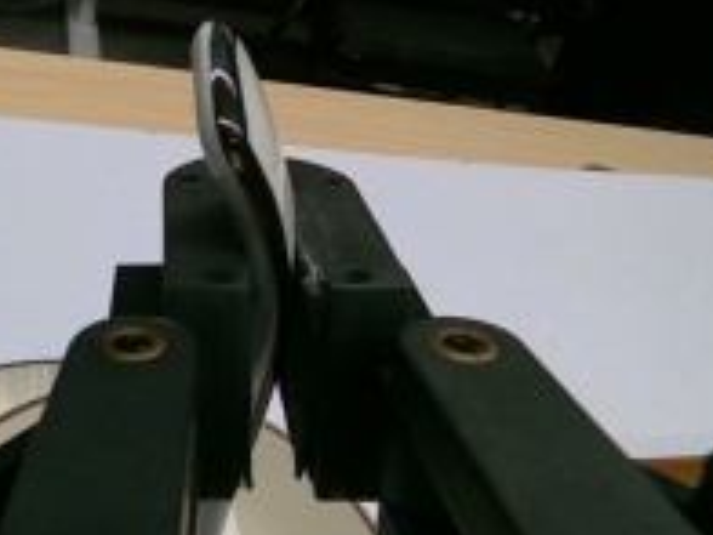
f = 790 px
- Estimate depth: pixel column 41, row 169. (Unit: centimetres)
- 33.8cm.
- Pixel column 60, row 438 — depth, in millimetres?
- 61mm.
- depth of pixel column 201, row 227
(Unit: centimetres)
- About 9.5cm.
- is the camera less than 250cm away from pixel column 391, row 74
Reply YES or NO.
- YES.
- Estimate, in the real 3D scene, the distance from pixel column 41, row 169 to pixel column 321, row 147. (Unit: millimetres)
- Around 188mm, point to point.
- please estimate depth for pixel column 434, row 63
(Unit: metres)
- It's about 1.178m away.
